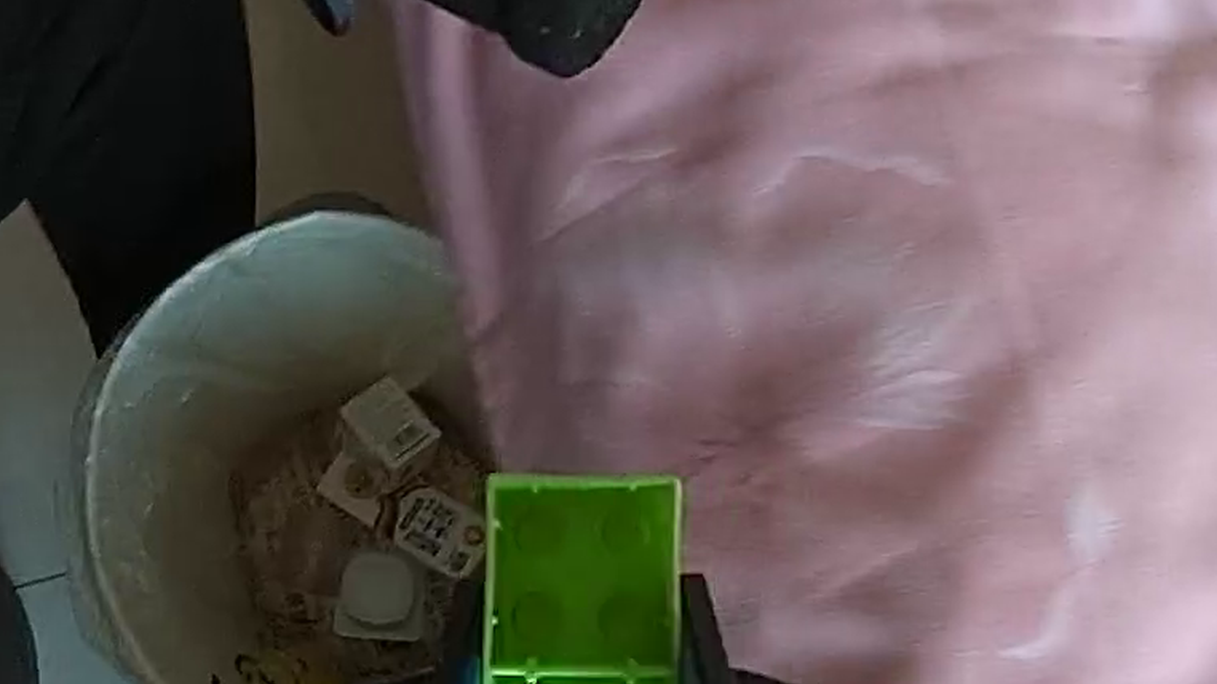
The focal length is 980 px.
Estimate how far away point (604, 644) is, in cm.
10.4
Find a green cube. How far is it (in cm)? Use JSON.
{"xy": [583, 552], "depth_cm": 10.8}
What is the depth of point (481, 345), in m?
0.320
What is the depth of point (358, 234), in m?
0.448
